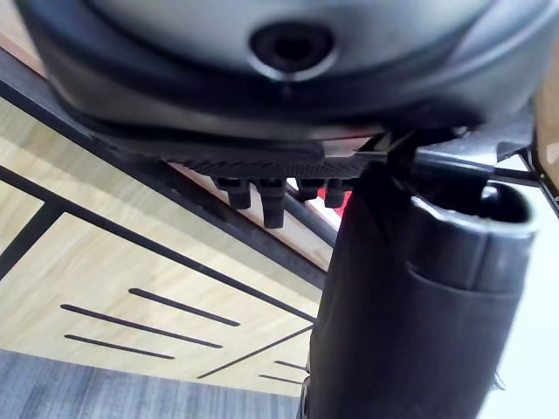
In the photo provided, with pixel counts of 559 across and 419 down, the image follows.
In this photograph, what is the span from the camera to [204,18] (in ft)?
0.121

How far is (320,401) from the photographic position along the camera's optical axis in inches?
2.85

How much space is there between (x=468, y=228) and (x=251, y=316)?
63.8 centimetres

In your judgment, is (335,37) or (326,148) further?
(326,148)

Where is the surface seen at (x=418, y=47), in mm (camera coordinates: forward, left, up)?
(40, -19, 27)

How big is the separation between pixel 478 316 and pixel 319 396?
4.9 cm

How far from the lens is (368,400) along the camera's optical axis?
6.0cm

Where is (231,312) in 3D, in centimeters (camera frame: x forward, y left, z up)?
(60.0, 13.9, -20.8)

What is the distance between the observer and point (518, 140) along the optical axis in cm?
5.2

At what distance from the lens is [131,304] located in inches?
20.44

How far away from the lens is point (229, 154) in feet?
0.207

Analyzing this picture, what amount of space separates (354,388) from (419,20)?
0.073 metres

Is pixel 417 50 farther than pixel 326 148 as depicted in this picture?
No

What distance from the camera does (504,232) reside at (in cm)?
4.2

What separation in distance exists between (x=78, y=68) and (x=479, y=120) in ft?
0.240

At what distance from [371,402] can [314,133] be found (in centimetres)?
6.2

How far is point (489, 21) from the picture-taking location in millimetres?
37

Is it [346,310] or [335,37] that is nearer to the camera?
[335,37]

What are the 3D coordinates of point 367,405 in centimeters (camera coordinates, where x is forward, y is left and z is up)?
(6.1, -1.8, -4.3)

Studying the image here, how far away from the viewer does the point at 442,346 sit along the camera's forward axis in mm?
49

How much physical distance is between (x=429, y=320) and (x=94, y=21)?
0.073 meters
